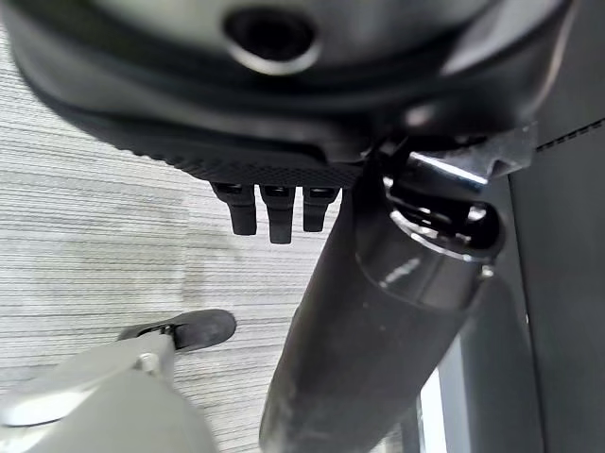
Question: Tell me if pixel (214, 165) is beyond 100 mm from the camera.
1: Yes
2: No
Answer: 2

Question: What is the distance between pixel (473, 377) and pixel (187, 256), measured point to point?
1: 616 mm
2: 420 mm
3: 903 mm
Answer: 1

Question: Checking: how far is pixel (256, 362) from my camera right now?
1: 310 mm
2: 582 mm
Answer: 2

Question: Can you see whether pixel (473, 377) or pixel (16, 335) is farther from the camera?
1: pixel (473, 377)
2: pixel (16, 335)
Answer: 1

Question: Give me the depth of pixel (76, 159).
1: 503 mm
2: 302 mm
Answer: 1

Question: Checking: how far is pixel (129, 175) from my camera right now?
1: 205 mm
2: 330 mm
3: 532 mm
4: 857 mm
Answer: 3

